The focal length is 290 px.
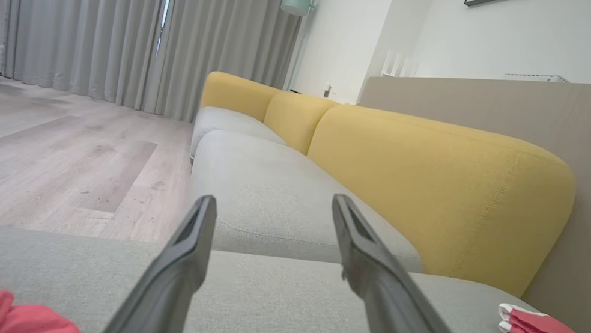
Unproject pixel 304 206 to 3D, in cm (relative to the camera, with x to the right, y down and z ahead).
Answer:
(2.0, 9.9, 72.1)

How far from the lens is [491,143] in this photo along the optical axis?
76.7 centimetres

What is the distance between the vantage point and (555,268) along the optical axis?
2.612ft

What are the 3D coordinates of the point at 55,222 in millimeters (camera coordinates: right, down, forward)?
(-788, 181, 882)

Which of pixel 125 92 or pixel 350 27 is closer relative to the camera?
pixel 350 27

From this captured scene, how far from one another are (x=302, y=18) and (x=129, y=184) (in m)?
2.98

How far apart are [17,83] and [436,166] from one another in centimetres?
360.3

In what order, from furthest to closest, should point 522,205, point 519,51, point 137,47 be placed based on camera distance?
point 137,47
point 519,51
point 522,205

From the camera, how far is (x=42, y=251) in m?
0.28

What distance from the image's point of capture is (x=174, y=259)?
0.243 feet

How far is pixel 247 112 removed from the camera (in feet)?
8.95

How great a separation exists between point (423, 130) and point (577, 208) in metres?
0.44

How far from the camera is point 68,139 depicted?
1.65 m

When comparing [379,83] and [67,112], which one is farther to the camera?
[67,112]

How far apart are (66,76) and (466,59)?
11.670 ft

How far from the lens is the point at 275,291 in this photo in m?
0.34

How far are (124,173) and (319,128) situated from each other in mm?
1056

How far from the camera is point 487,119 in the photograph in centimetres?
111.0

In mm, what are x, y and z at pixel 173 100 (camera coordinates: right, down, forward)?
(-1396, -763, 3304)

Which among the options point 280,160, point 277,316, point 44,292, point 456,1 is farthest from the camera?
point 456,1

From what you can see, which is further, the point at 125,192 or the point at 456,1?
the point at 456,1

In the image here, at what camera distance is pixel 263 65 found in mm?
3519

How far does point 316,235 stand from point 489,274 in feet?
1.52
